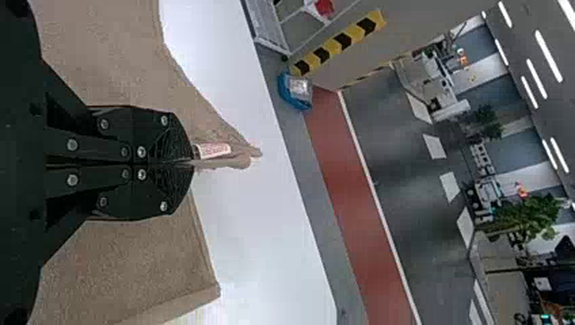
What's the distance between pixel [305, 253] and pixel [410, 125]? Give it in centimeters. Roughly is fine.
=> Roughly 573 cm.
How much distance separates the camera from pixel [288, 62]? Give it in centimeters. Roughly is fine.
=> Approximately 240 cm.
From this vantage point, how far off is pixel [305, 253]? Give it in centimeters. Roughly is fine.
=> 48 cm from the camera.
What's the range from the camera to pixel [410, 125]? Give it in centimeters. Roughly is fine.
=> Around 568 cm.
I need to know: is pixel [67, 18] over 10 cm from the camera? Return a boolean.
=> True
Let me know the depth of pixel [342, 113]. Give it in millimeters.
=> Pixel [342, 113] sits about 3254 mm away.
